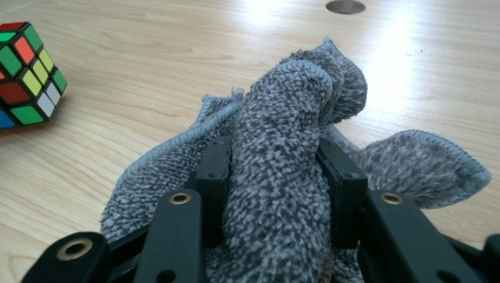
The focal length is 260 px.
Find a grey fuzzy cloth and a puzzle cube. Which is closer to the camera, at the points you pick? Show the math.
Grey fuzzy cloth: at (308, 94), depth: about 8.7 cm
Puzzle cube: at (33, 84), depth: about 18.9 cm
Compare the depths: 8.7 < 18.9
Answer: grey fuzzy cloth
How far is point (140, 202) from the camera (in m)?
0.084
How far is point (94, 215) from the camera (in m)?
0.154
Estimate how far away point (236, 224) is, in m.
0.064
